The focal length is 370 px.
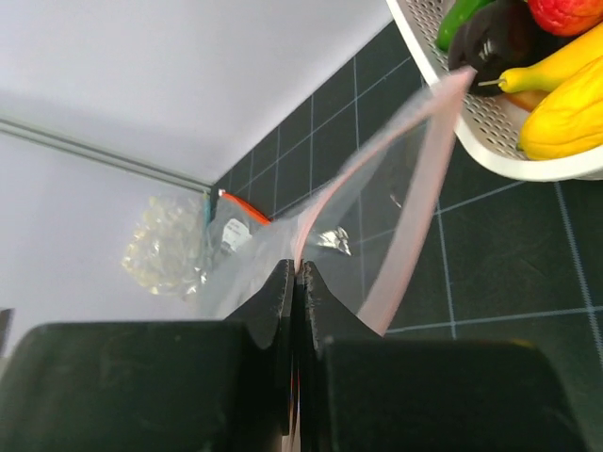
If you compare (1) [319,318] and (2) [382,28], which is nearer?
(1) [319,318]

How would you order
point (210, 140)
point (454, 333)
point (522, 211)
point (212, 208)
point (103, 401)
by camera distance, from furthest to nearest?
1. point (212, 208)
2. point (210, 140)
3. point (454, 333)
4. point (522, 211)
5. point (103, 401)

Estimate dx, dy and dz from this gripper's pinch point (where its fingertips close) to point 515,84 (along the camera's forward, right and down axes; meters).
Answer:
(0.095, 0.145, -0.112)

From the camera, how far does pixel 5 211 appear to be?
0.726 m

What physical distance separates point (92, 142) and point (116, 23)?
1.199 ft

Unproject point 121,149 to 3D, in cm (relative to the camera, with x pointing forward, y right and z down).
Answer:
(85.2, -42.2, -17.7)

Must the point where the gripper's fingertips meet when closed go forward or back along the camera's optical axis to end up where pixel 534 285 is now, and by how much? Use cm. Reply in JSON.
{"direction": "forward", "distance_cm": 12.8}

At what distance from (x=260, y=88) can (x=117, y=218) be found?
464mm

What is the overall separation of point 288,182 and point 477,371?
0.600 meters

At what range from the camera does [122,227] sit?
849 mm

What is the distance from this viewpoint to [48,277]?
2.420 ft

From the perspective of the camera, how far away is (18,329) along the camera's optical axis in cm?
68.7

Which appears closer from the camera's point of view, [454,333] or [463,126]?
[463,126]

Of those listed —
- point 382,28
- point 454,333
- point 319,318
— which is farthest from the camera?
point 382,28

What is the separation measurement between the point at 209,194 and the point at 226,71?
0.382m

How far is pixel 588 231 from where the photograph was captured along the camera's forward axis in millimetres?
257

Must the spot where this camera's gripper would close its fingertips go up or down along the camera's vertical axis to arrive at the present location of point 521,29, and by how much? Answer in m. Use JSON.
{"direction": "up", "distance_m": 0.153}

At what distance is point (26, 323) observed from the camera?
0.697 meters

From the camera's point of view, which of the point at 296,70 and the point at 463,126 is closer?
the point at 463,126

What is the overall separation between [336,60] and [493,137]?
0.379 metres

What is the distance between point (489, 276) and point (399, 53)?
312 mm

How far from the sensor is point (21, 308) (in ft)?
2.292

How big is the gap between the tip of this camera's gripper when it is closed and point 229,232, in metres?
0.599

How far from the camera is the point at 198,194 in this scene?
0.972 meters

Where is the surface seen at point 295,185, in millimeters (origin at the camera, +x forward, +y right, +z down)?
(604, -12, -66)

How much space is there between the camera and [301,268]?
0.428ft

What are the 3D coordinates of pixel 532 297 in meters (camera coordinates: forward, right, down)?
(0.276, 0.174, 0.054)
